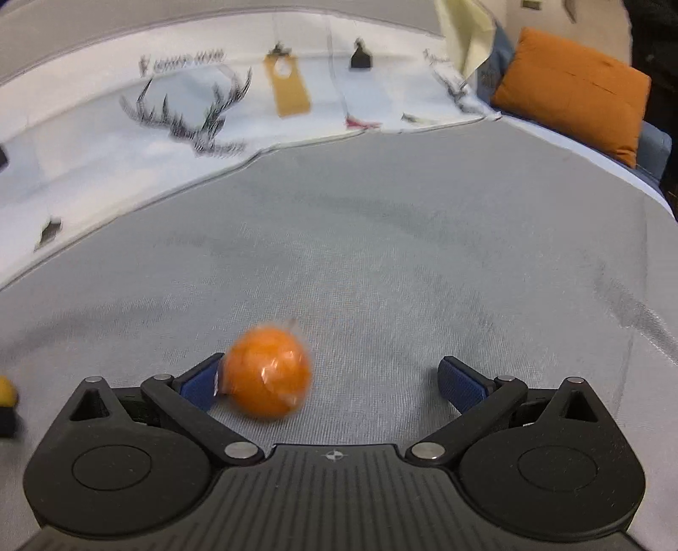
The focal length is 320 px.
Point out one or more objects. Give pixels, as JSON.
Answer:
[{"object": "orange cushion", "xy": [576, 89]}]

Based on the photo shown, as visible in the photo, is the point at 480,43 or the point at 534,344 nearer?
the point at 534,344

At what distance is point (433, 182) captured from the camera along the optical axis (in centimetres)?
29.1

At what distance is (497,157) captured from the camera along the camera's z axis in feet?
1.245

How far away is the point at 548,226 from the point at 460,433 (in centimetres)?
24.9

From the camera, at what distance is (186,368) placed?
0.134 meters

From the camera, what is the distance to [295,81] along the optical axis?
41.9 cm

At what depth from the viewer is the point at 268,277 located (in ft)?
0.604

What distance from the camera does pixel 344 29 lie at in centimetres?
42.9

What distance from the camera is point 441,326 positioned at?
0.497ft

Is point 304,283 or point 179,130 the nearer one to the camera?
point 304,283

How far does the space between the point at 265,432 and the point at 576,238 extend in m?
0.280

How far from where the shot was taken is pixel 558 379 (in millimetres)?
121

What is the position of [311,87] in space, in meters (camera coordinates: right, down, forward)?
(-0.038, -0.316, 0.437)

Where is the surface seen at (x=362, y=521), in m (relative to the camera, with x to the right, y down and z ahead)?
(0.004, 0.037, 0.039)

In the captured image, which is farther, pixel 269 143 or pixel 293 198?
pixel 269 143

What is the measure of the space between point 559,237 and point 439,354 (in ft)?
0.591

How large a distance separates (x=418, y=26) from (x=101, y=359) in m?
0.825
